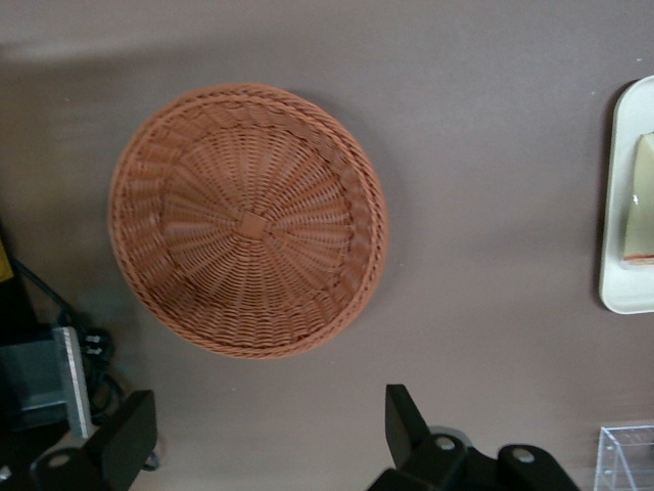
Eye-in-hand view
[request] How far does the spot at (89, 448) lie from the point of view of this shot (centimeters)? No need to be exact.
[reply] approximately 11 cm
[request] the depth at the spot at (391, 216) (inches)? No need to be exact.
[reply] approximately 18 in
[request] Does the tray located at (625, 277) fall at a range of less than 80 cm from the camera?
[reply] yes
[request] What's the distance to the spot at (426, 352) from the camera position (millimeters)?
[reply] approximately 508 mm
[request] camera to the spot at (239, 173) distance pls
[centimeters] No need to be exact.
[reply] approximately 44 cm
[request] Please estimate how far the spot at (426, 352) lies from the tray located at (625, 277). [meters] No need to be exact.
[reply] approximately 0.25 m
